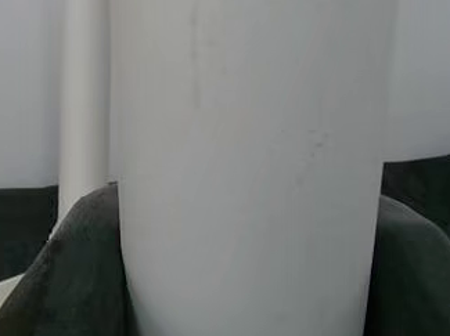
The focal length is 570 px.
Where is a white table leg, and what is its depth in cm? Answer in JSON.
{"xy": [249, 120], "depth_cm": 5.8}
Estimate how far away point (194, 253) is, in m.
0.063
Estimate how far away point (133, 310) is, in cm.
6.9
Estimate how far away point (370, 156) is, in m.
0.064
